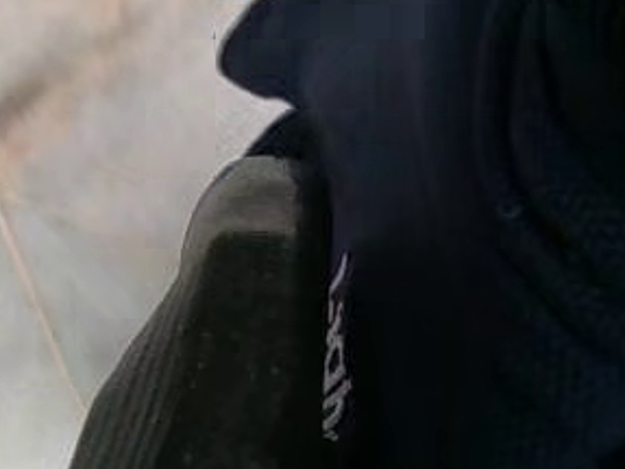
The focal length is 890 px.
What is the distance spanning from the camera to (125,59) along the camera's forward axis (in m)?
0.699

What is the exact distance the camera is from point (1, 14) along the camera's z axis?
701 millimetres

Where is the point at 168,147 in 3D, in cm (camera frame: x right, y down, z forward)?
(-11.1, -6.9, 69.9)

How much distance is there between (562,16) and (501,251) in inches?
0.65

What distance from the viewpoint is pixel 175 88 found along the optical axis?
0.698 metres

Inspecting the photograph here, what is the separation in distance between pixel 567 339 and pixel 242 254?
0.080ft

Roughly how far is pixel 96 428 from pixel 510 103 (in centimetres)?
3.6

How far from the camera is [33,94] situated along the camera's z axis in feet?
2.307

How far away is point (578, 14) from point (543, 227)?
0.014 meters

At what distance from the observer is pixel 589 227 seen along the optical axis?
0.189ft

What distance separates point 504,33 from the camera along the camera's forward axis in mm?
63

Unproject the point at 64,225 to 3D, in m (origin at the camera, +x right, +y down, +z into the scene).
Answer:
(-0.191, -0.008, 0.698)

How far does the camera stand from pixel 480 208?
0.063m

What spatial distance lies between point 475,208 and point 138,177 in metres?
0.656

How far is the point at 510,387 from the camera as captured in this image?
0.060m

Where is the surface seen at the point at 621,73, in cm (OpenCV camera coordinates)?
(2.0, -1.0, 5.5)

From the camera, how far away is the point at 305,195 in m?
0.075
